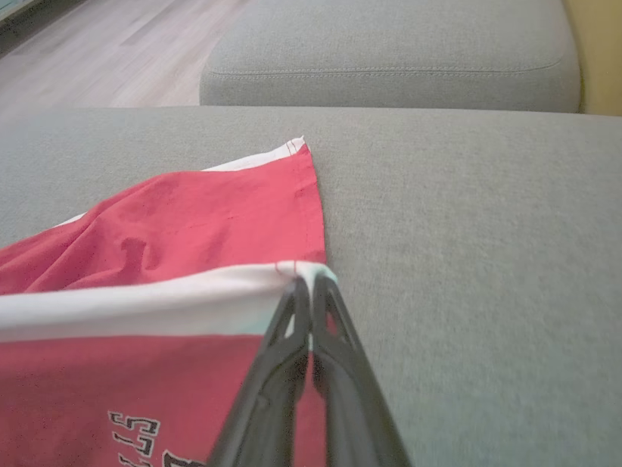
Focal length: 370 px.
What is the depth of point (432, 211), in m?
0.261
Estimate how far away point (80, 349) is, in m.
0.141
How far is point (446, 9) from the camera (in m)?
0.515
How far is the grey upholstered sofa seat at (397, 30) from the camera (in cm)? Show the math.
Physical size ≈ 50.3 cm
Endpoints: (232, 27), (571, 34)
Apparent size = √((571 − 232)² + (34 − 27)²) = 339 px
Depth = focal length × physical size / apparent size = 370 × 50.3 / 339 = 54.9 cm
